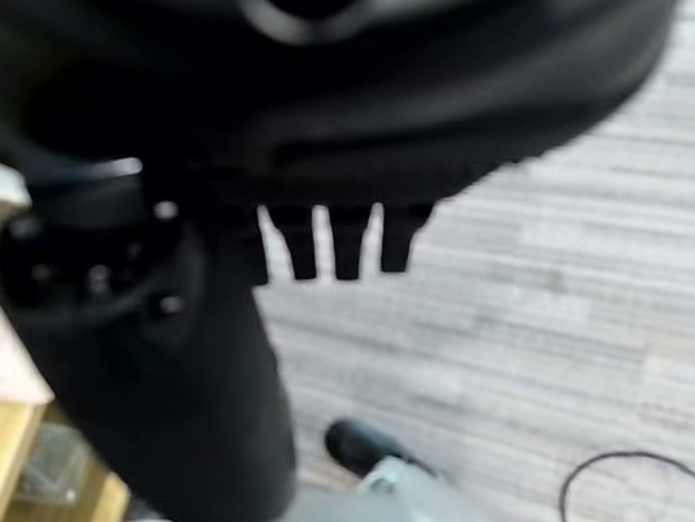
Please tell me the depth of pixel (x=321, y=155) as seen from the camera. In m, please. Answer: About 0.056 m from the camera.
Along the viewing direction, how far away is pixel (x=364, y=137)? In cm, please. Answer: 5.3 cm.
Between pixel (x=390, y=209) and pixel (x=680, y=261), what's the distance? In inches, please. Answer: Looks like 24.3 in.
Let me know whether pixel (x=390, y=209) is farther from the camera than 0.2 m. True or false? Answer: false
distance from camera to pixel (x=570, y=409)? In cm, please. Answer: Approximately 49.7 cm.
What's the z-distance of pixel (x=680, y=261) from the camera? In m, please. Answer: Estimated at 0.525 m.
